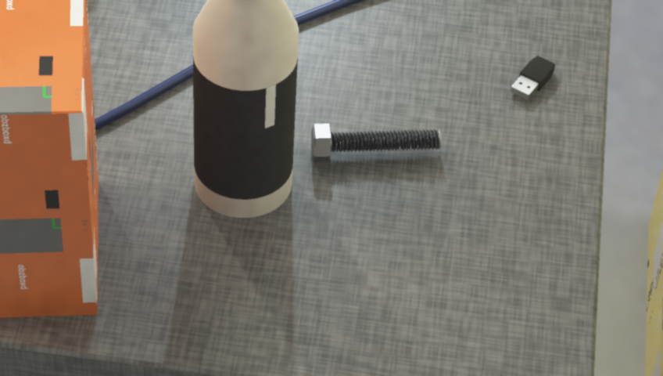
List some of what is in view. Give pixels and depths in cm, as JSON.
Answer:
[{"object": "bolt", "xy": [369, 141], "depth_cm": 107.4}]

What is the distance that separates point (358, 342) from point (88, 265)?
0.14m

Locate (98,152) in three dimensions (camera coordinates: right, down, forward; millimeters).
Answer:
(-131, -20, 1075)

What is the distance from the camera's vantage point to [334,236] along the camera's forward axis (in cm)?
104.1

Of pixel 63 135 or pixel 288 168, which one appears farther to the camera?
pixel 288 168

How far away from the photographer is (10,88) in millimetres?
894

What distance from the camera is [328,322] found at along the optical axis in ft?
3.28

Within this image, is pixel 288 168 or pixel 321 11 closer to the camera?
pixel 288 168

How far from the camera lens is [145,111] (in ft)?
3.60

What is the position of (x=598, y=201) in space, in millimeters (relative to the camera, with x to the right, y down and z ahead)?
(149, 8, 1067)

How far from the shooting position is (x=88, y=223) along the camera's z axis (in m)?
0.94

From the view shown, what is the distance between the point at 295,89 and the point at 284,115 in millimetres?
15

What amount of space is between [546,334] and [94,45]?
0.33 m

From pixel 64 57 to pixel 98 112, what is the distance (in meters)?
0.19

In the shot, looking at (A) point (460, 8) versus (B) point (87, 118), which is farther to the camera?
(A) point (460, 8)

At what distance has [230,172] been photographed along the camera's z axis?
102.1cm

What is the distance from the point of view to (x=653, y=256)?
2.18 m

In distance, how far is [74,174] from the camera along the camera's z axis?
3.006 ft
